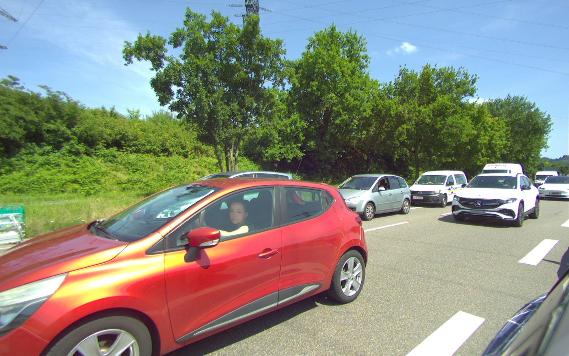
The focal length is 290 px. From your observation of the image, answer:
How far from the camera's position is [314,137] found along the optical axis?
2781 cm

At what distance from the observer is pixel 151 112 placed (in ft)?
83.5

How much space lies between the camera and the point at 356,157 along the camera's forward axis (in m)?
40.9

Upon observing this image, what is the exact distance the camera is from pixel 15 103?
1468 centimetres

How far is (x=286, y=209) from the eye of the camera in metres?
4.07

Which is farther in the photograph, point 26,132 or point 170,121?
point 170,121

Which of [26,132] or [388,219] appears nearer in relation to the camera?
[388,219]

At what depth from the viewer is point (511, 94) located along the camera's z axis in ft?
148

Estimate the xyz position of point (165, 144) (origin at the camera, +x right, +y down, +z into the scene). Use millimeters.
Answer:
(-8575, -2189, 21969)

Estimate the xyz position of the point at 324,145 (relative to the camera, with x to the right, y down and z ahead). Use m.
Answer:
(4.43, -2.82, 29.55)

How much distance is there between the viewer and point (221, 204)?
390 cm

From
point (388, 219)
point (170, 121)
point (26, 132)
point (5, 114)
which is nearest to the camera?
point (388, 219)

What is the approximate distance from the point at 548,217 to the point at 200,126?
13.6 m

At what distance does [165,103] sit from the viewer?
1147 cm

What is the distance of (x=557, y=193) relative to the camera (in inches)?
759

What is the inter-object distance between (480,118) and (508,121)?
20092mm

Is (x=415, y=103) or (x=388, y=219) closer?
(x=388, y=219)

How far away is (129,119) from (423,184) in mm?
21770

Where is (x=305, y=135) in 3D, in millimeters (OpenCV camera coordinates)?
(2405, -3691, 28526)

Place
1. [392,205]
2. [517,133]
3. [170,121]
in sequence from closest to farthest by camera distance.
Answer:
[392,205]
[170,121]
[517,133]

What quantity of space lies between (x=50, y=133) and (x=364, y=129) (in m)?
22.2

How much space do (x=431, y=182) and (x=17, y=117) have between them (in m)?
21.6

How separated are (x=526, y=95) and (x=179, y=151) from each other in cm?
5103
